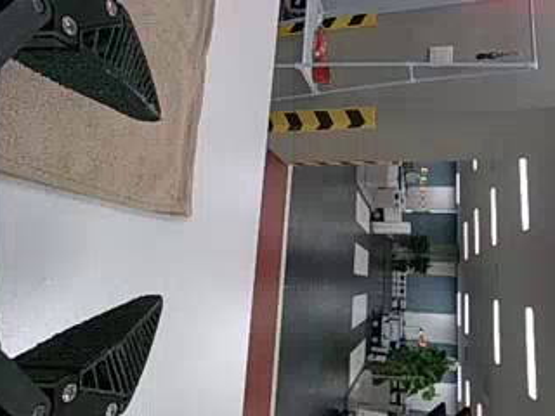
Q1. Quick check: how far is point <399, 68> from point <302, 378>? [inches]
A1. 117.5 in

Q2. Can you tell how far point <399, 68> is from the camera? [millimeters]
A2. 2098 mm

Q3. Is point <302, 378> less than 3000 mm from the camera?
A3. No

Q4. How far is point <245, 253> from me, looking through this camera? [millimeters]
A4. 531 mm

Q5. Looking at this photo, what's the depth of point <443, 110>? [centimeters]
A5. 196.2 cm

